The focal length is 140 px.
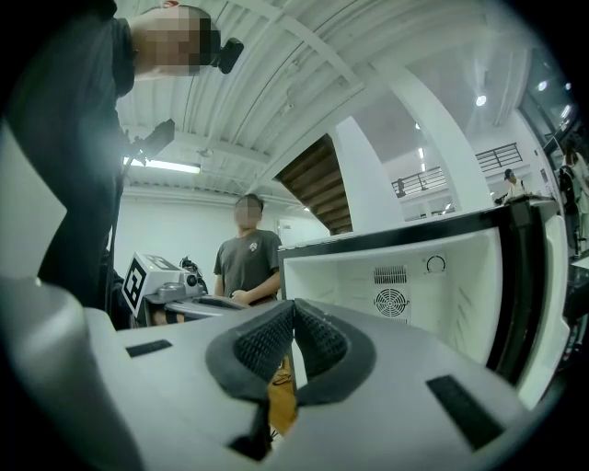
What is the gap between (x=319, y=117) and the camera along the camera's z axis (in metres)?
1.29

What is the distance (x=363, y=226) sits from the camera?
1.28 meters

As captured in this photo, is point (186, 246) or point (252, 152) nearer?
point (252, 152)

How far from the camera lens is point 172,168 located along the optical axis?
148.6 cm

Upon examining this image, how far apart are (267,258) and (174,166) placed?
1962 millimetres

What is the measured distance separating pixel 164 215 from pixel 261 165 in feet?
7.68

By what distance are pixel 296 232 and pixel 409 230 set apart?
4.25 metres

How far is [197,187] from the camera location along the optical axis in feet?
8.79

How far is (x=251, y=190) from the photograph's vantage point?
9.394 feet

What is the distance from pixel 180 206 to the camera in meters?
2.54

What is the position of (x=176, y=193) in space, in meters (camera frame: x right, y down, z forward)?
(-2.432, -0.846, 2.329)

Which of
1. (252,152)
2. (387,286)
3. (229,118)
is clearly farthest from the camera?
(252,152)

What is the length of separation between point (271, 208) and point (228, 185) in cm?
142.0

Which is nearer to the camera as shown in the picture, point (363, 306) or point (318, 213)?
point (363, 306)

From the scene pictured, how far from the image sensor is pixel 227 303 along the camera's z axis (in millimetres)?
174

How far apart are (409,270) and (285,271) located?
324mm

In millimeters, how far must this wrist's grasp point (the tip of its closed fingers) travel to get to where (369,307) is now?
389

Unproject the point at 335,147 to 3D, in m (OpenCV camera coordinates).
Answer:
(0.495, -1.018, 1.443)

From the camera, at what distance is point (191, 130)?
1.36 meters

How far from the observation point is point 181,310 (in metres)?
0.12

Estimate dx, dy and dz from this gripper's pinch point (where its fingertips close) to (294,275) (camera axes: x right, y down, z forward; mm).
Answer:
(9, 52, 238)

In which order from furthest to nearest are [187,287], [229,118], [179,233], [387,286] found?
[179,233] > [229,118] > [387,286] > [187,287]

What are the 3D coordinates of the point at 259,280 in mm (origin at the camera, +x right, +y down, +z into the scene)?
(-203, 272, 789)

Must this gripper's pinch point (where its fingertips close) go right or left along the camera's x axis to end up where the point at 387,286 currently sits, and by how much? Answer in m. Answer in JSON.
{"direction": "right", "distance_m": 0.271}

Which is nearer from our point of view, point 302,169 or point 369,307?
point 369,307

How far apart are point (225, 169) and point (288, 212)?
2371mm

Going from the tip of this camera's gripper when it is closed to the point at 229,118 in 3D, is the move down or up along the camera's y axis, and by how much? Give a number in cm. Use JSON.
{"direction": "up", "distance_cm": 151.7}
